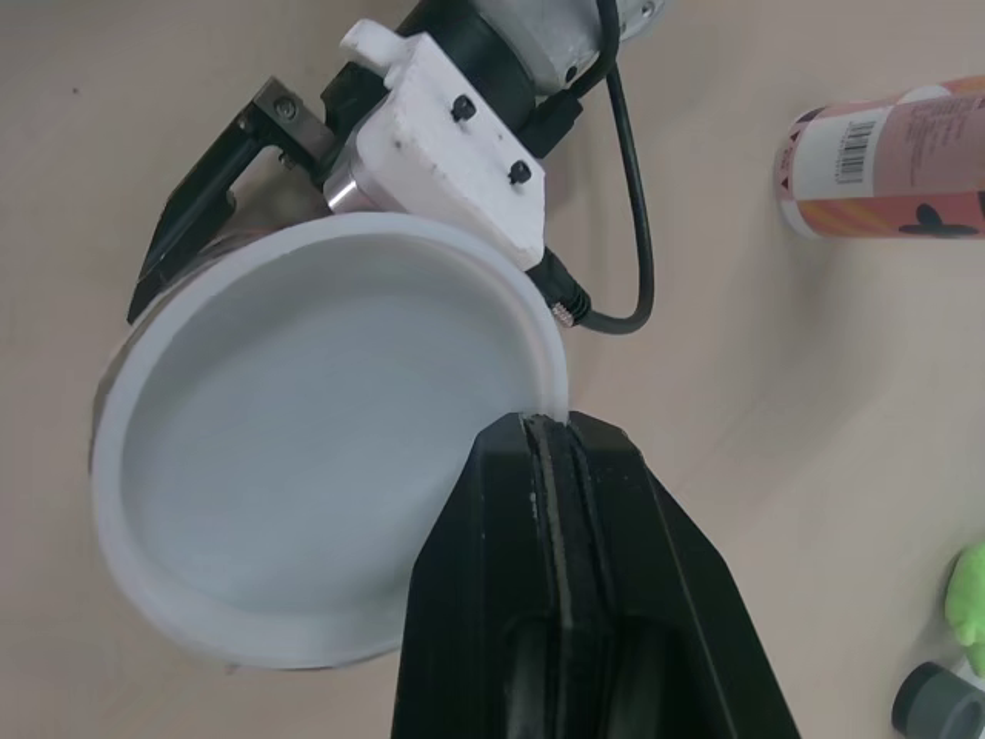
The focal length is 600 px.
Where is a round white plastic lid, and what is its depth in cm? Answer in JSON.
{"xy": [296, 411], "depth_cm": 9.4}
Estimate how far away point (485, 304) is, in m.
0.10
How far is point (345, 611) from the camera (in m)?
0.10
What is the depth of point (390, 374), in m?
0.10
